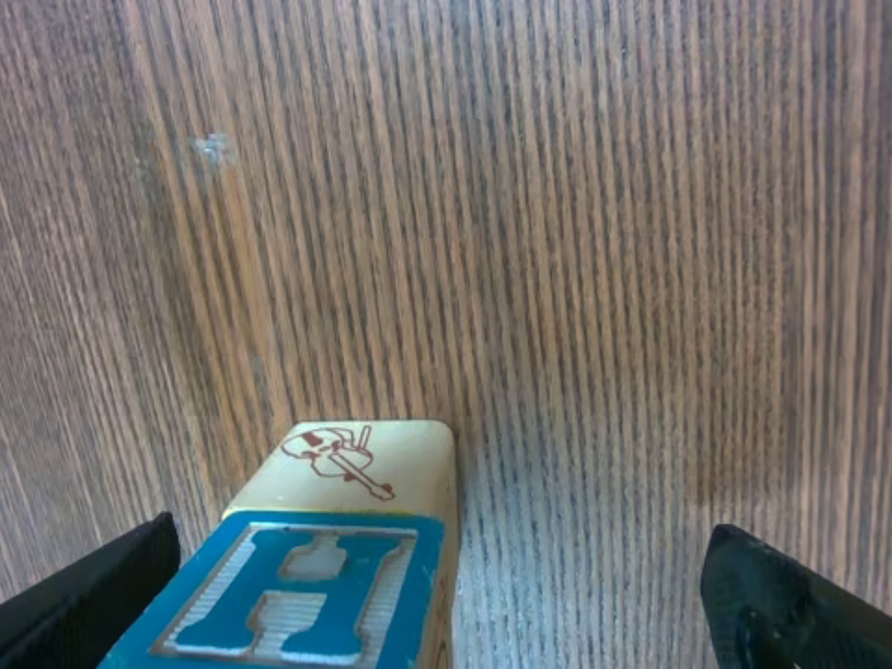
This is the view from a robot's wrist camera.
TCP lateral offset to the tower:
0.013m to the left
